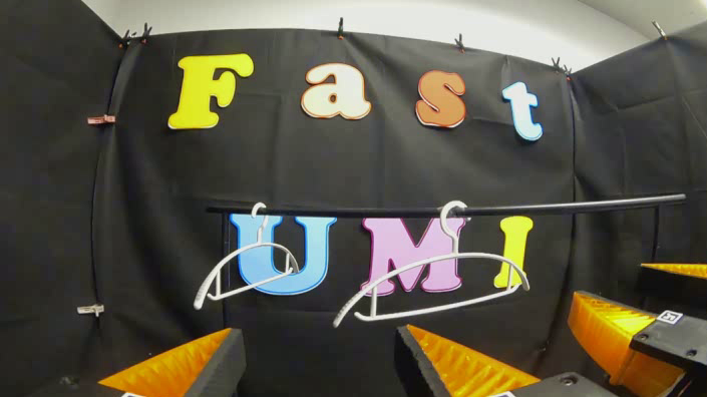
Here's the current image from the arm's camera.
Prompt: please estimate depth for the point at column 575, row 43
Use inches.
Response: The camera is 61 in from the point at column 575, row 43.

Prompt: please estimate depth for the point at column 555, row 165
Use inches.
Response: The camera is 44 in from the point at column 555, row 165.

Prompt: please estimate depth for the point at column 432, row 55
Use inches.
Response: The camera is 43 in from the point at column 432, row 55.

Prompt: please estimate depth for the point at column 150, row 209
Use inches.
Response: The camera is 36 in from the point at column 150, row 209.

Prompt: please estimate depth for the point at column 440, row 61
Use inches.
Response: The camera is 43 in from the point at column 440, row 61.

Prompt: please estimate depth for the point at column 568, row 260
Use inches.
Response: The camera is 44 in from the point at column 568, row 260.

